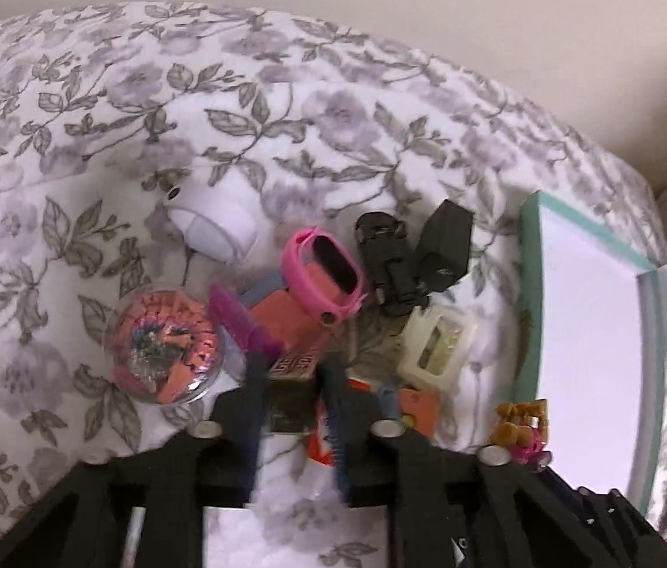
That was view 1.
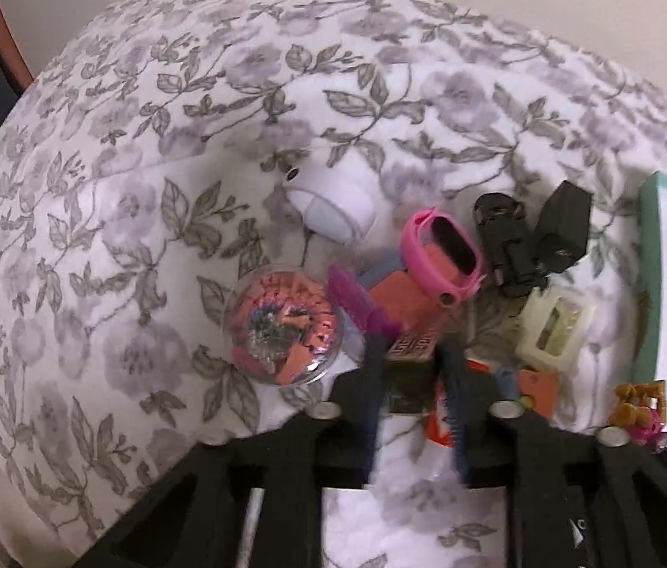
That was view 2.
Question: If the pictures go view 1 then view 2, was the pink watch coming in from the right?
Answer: no

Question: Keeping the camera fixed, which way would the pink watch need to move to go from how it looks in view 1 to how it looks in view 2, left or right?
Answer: right

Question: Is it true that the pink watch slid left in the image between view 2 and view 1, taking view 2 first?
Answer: yes

